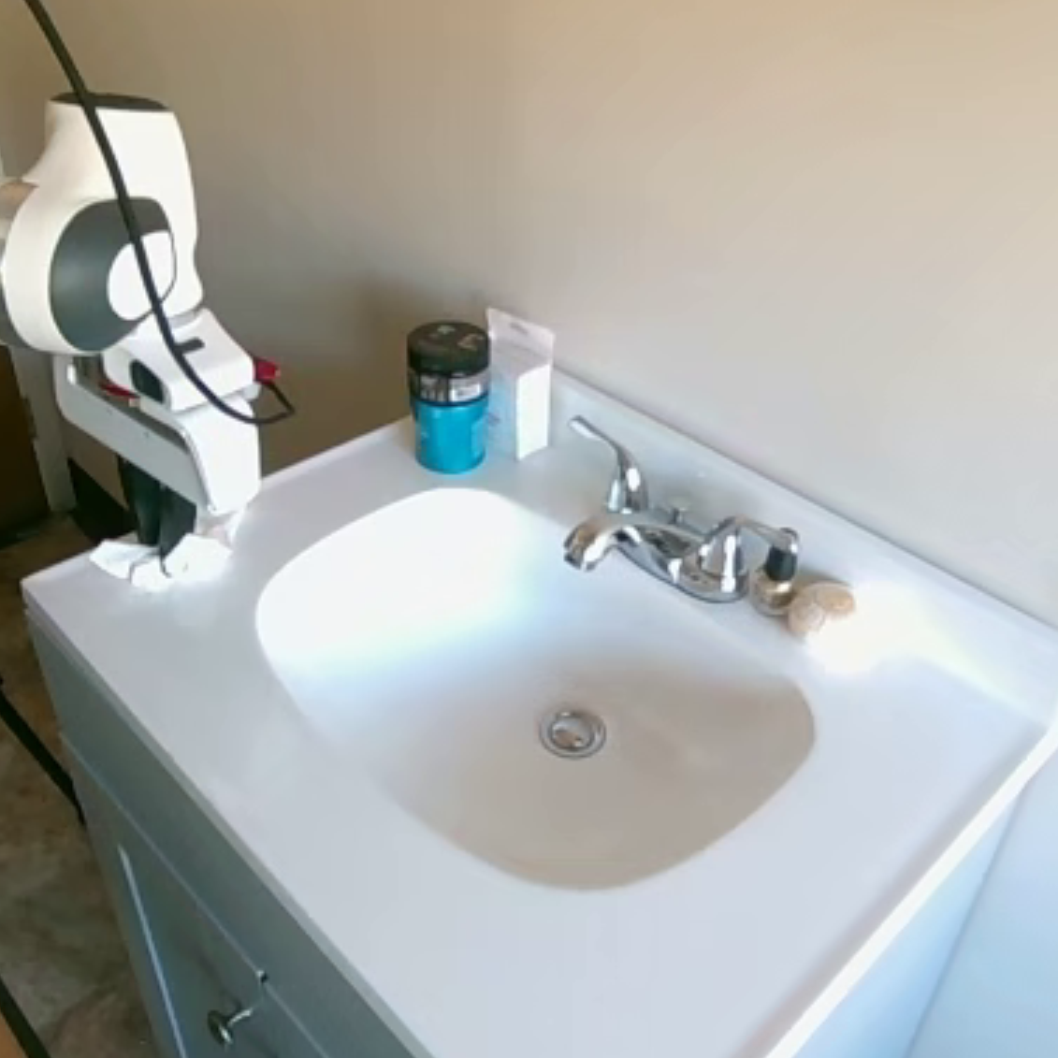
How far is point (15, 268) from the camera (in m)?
0.58
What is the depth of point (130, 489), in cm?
82.1
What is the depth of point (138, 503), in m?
0.82
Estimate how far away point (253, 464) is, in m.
0.74
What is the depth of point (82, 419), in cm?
81.3
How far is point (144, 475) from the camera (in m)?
0.81
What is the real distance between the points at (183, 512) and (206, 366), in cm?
13.8
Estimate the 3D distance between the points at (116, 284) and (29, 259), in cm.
4.6
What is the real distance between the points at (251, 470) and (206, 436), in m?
0.04
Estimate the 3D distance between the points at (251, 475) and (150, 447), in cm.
7.9
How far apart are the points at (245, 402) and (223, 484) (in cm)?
5.6
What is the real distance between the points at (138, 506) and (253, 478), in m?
0.13
